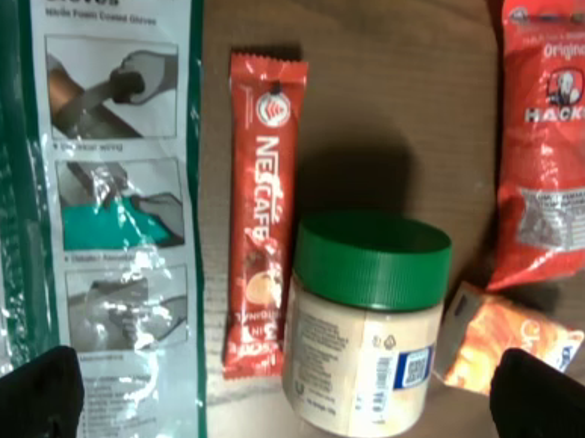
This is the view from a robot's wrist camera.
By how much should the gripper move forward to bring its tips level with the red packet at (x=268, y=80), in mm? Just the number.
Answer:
141
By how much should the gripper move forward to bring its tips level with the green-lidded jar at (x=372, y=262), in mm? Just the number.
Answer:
83
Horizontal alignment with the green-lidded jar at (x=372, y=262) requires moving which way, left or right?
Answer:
right
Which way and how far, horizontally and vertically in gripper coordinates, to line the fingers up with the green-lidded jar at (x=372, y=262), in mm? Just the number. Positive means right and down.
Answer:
(34, 29)
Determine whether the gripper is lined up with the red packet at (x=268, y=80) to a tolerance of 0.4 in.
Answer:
No
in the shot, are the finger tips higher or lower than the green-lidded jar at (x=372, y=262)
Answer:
Lower
